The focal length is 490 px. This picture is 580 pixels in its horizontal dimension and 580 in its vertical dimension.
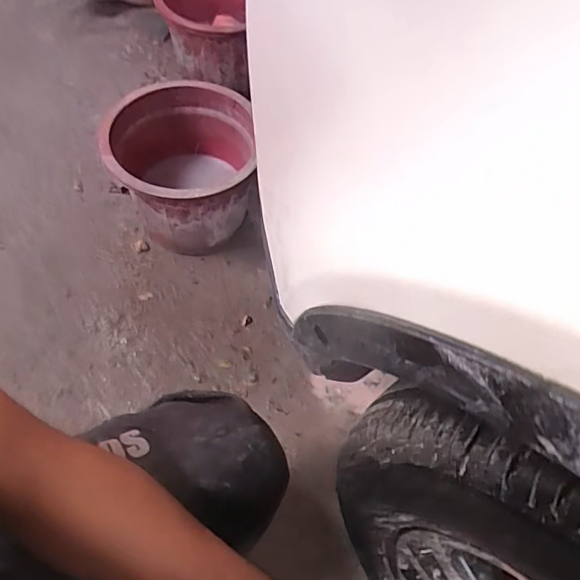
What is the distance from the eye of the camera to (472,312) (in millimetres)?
186

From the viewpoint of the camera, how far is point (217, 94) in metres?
0.84

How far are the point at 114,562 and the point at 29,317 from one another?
0.57m

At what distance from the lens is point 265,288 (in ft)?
3.01

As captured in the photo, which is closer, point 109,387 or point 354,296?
point 354,296

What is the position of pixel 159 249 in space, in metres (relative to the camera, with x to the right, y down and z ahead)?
(-0.246, -0.076, 0.915)

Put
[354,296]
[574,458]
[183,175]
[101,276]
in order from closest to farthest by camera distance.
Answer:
[574,458] < [354,296] < [101,276] < [183,175]

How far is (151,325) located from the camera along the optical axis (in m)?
0.86

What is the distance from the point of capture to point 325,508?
747 mm

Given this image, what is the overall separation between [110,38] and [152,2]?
208 mm

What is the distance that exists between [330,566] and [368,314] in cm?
58.3

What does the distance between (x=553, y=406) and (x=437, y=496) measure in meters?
0.20

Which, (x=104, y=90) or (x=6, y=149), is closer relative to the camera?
(x=6, y=149)

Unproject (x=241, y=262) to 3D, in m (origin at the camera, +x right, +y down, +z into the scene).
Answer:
(-0.092, -0.053, 0.928)

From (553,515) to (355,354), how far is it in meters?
0.14

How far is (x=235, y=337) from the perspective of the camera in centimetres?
87.4

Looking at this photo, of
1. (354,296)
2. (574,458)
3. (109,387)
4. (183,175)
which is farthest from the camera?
(183,175)

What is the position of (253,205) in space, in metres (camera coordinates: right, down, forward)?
(-0.076, -0.177, 1.025)

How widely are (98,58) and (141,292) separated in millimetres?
583

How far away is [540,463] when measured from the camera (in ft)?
0.88

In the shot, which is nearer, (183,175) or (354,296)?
(354,296)

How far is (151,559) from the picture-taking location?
366 mm

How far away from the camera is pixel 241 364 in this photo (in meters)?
0.85
